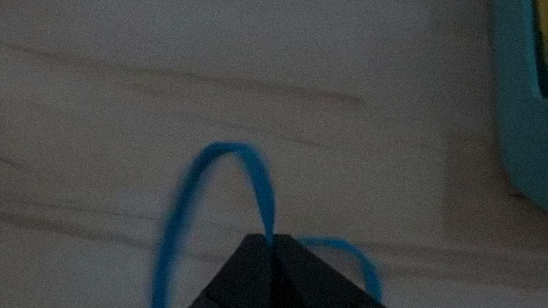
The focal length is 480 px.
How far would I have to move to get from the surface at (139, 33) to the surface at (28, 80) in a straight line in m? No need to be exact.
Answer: 0.05 m
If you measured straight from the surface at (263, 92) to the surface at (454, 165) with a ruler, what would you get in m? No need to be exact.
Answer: 0.08 m
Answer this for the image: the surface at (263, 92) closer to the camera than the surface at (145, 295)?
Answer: No
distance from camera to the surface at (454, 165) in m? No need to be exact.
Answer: 0.19 m
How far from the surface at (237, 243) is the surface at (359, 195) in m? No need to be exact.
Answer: 0.05 m
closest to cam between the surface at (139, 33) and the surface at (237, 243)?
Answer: The surface at (237, 243)
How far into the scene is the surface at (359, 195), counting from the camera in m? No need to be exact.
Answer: 0.18 m
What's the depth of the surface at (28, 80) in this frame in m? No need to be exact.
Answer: 0.19 m
